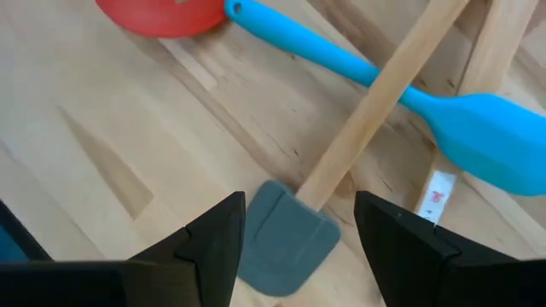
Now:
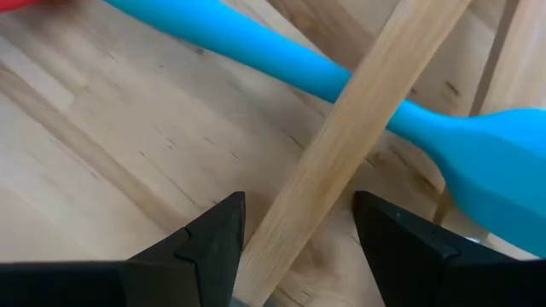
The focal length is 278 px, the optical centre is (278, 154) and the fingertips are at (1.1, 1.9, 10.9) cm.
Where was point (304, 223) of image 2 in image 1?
[347, 157]
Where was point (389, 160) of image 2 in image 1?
[406, 128]
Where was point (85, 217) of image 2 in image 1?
[217, 160]
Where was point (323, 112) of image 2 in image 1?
[365, 94]
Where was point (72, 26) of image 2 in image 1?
[221, 42]
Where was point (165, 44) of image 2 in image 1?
[273, 53]
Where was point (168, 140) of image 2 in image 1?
[269, 110]
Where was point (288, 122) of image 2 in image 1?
[342, 99]
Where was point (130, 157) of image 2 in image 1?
[246, 120]
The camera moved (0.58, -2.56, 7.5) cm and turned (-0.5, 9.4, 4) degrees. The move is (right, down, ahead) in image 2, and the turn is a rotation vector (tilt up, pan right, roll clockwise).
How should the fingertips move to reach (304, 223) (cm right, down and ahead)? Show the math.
Same point in image 1: (347, 157)
Lens distortion: small
With the camera's turn undone = (347, 157) rotated by (0.5, -9.4, -4) degrees = (300, 151)
Shift in y = 151 - 223 = -72 px
Pixels from centre = 151 - 154 = -3 px
Depth = (focal length * move down - pixels from centre * move ahead) / shift = (278 * (-2.56) - (-3) * 7.5) / (-72) = (-711.68 - (-22.5)) / (-72) = -689.18 / (-72) = 9.6 cm
Right of the camera = (x - centre x) * depth / focal length = (304 - 278) * 9.6 / 278 = 0.9 cm
Down from the camera = (y - centre y) * depth / focal length = (223 - 154) * 9.6 / 278 = 2.4 cm
From the fingertips = (right, down, depth) - fingertips = (0.9, 2.4, 9.6) - (1.1, 1.9, 10.9) = (-0.2, 0.5, -1.3) cm
Would the fingertips close on that exact spot? yes
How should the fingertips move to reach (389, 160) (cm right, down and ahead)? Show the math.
Same point in image 1: (406, 128)
Lens distortion: small
With the camera's turn undone = (406, 128) rotated by (0.5, -9.4, -4) degrees = (352, 120)
Shift in y = 120 - 160 = -40 px
Pixels from centre = 120 - 154 = -34 px
Depth = (focal length * move down - pixels from centre * move ahead) / shift = (278 * (-2.56) - (-34) * 7.5) / (-40) = (-711.68 - (-255)) / (-40) = -456.68 / (-40) = 11.4 cm
Right of the camera = (x - centre x) * depth / focal length = (389 - 278) * 11.4 / 278 = 4.6 cm
Down from the camera = (y - centre y) * depth / focal length = (160 - 154) * 11.4 / 278 = 0.2 cm
From the fingertips = (right, down, depth) - fingertips = (4.6, 0.2, 11.4) - (1.1, 1.9, 10.9) = (3.5, -1.7, 0.5) cm
Would the fingertips close on that exact spot? maybe
